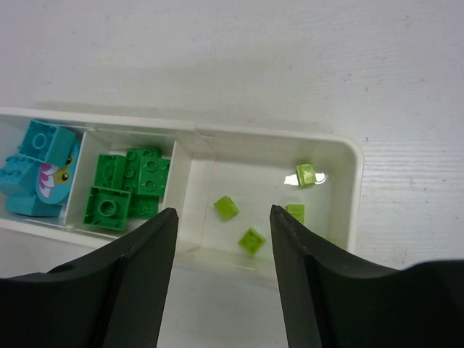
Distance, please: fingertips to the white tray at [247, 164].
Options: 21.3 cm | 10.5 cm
10.5 cm
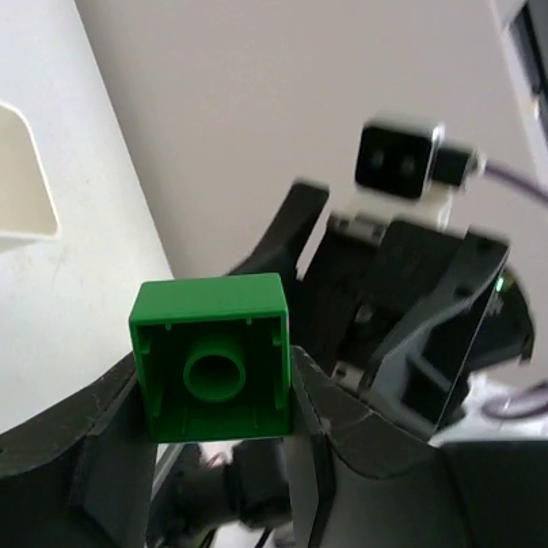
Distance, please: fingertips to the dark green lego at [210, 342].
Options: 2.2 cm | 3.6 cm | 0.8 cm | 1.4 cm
3.6 cm
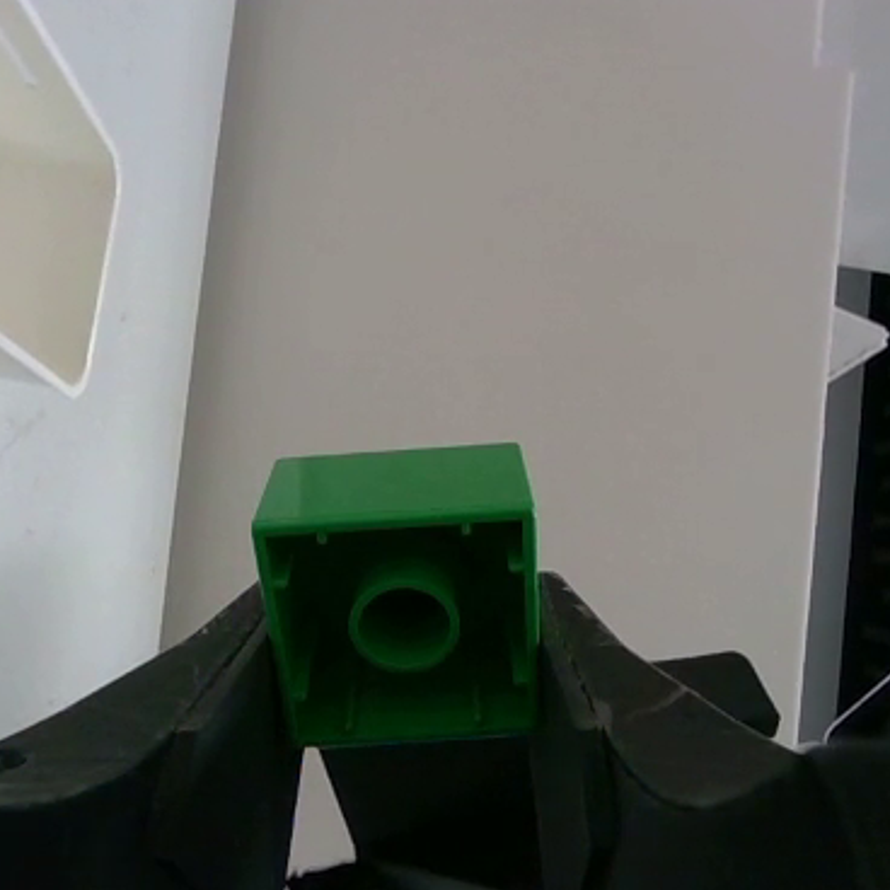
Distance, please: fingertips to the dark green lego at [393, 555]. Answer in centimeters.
3.1 cm.
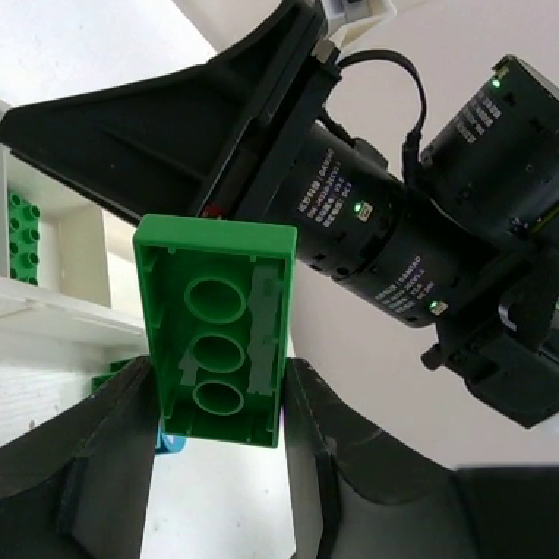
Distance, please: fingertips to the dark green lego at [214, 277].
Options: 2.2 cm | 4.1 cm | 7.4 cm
4.1 cm
